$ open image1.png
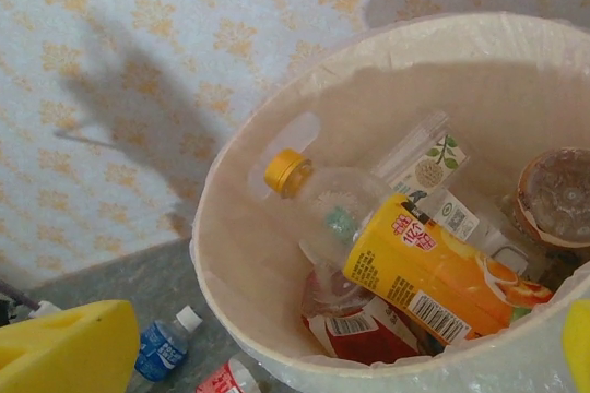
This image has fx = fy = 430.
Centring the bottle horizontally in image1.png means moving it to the left.
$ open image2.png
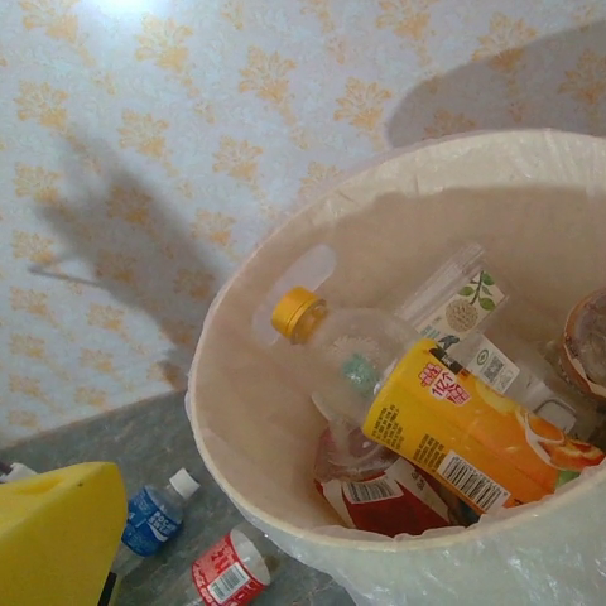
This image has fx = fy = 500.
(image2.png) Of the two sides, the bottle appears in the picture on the right.
